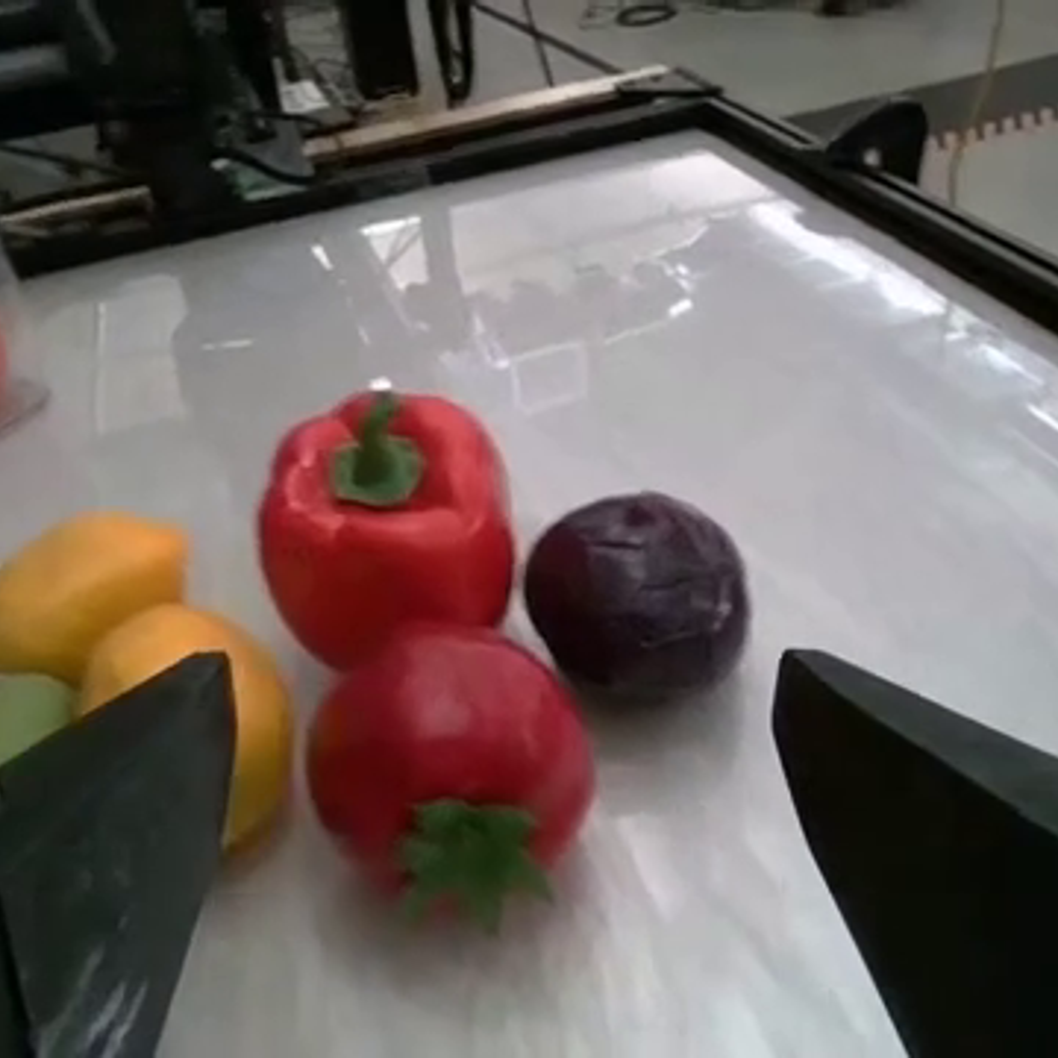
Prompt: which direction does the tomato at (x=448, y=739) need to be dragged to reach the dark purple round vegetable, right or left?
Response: right

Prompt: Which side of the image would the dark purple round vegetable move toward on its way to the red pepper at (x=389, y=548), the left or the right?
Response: left

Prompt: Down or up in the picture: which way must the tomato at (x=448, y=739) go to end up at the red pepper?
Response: up

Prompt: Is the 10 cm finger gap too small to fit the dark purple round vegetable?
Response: Nope

